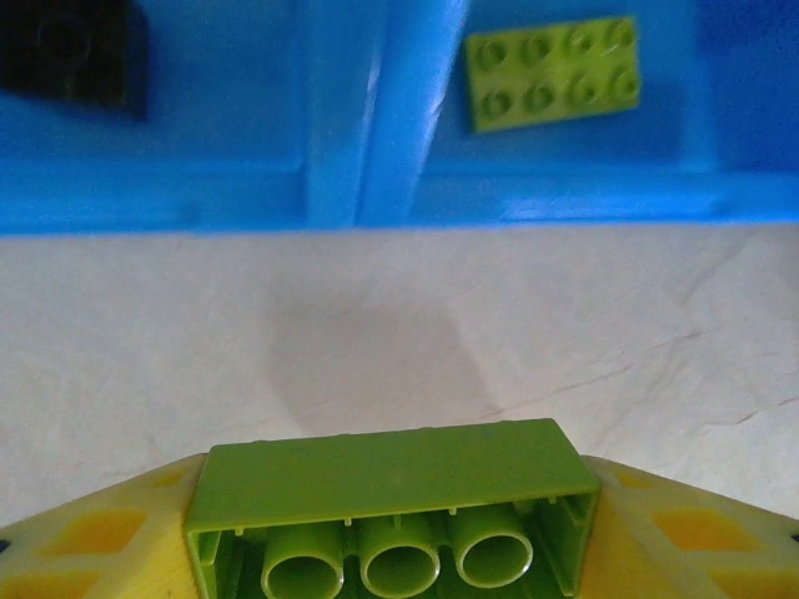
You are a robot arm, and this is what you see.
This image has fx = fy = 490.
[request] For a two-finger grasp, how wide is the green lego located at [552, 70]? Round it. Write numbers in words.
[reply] three centimetres
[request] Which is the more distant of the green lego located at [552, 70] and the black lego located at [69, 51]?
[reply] the green lego
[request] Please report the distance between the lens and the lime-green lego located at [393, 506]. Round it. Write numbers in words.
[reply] seven centimetres
